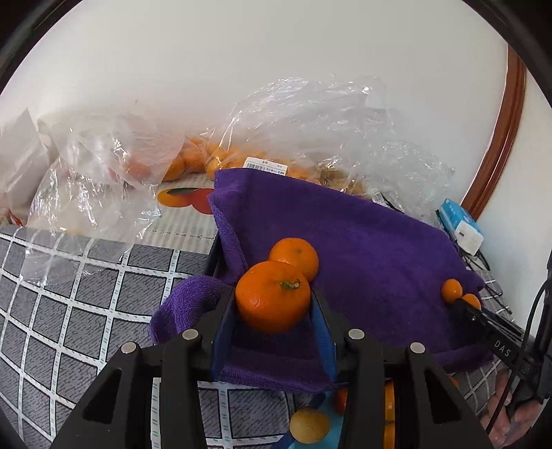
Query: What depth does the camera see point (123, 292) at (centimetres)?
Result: 13cm
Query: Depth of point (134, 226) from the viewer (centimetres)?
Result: 16cm
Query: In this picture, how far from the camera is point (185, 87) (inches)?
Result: 10in
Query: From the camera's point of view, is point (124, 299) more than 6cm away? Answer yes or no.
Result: yes
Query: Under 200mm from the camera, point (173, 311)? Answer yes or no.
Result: yes
